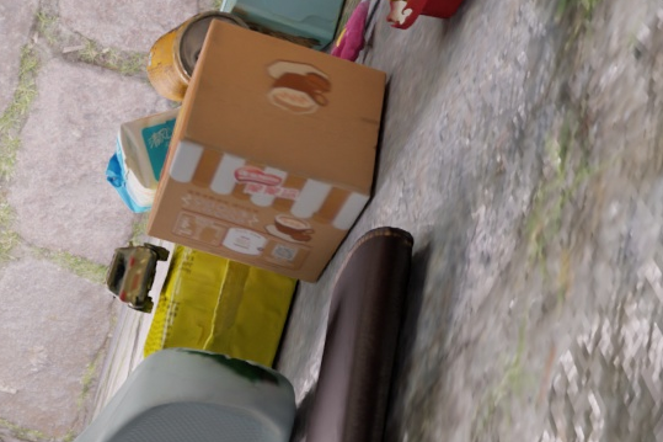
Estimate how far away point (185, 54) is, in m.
0.806
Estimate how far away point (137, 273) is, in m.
0.708
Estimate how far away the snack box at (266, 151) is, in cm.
56.8
